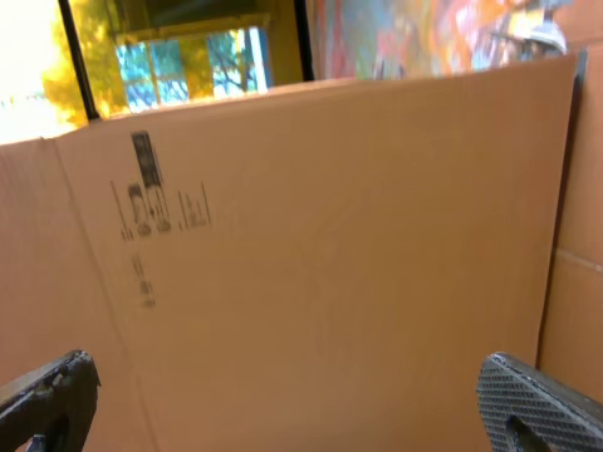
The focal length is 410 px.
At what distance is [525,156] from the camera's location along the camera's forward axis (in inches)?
23.42

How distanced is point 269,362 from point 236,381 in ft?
0.18

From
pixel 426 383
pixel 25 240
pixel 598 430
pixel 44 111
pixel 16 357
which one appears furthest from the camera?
pixel 44 111

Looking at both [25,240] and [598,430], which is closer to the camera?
[598,430]

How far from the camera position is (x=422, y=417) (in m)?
0.72

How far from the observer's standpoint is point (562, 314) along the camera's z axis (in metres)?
0.68

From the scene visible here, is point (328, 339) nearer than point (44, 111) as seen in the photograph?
Yes

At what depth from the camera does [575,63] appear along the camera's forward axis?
566 mm

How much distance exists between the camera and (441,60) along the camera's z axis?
3.040 feet

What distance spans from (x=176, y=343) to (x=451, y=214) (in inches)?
17.03

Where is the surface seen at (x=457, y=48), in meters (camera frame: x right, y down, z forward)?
(0.323, -0.369, 0.851)

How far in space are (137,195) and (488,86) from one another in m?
0.47

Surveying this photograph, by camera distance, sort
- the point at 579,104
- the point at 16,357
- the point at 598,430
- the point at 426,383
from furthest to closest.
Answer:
1. the point at 426,383
2. the point at 579,104
3. the point at 16,357
4. the point at 598,430

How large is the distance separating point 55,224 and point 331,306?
1.243 feet

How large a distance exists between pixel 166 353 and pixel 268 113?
0.36m

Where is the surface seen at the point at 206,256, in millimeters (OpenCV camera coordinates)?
(-125, 40, 530)

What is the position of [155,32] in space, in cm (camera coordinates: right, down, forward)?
(-87.9, -116.4, 239.4)

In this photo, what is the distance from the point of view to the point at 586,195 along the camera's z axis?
1.942ft

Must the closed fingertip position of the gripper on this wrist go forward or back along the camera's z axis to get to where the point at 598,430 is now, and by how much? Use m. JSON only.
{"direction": "back", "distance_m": 0.033}

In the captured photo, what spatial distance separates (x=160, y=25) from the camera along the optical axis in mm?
2387

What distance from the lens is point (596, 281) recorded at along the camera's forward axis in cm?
60.0

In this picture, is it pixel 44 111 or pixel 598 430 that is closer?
pixel 598 430

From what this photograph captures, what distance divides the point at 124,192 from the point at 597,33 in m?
0.63

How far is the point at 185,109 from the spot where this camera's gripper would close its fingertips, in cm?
42.3

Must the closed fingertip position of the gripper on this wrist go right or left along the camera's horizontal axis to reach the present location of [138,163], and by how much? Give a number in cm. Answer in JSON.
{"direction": "left", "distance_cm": 18.7}

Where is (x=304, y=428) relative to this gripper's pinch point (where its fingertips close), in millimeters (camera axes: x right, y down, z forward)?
(8, 300, 576)

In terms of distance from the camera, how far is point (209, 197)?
50.4 centimetres
